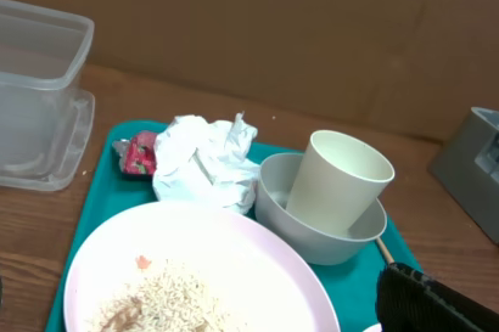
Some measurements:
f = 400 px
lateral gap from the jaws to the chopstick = 186 millimeters to the right.
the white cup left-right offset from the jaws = 122 millimeters to the right.
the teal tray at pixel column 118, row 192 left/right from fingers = 67 millimeters to the left.
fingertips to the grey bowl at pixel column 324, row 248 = 265 millimeters.
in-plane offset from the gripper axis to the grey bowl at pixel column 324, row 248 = 111 millimeters to the right, then 155 millimeters down.
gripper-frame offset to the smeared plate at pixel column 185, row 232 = 5 millimeters to the left, then 144 millimeters down, then 191 millimeters forward.
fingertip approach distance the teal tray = 234 millimeters.
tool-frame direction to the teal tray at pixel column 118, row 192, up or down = Down.
